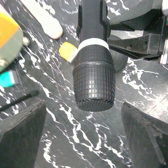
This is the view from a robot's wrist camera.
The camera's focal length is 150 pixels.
* **camera depth of the cream microphone @ (44, 21):** 0.423 meters
* **nearest pick (the black microphone @ (93, 78), the spot at pixel (89, 39)):** the black microphone @ (93, 78)
* **the spot at pixel (100, 14) depth estimate:** 0.183 meters
* **depth to the spot at pixel (162, 18):** 0.163 meters
